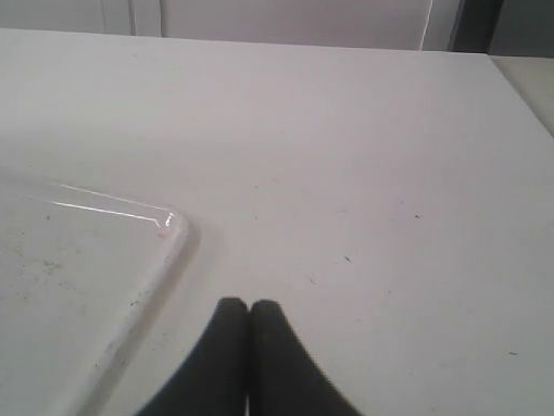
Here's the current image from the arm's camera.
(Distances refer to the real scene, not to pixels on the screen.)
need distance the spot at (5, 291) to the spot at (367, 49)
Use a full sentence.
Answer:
Going straight from the spot at (5, 291) to the spot at (367, 49) covers 21 in.
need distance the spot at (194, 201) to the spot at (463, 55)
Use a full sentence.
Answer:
Going straight from the spot at (194, 201) to the spot at (463, 55) covers 18 in.
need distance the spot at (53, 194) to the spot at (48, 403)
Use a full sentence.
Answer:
Going straight from the spot at (53, 194) to the spot at (48, 403) covers 7 in.
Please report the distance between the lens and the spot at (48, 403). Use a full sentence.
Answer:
The depth of the spot at (48, 403) is 11 in.
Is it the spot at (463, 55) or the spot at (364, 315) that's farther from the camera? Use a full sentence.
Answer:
Looking at the spot at (463, 55) and the spot at (364, 315), the one further back is the spot at (463, 55).
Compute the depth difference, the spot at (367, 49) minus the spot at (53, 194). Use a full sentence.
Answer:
The extra depth of the spot at (367, 49) over the spot at (53, 194) is 11 in.
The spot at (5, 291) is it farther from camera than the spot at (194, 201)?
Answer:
No
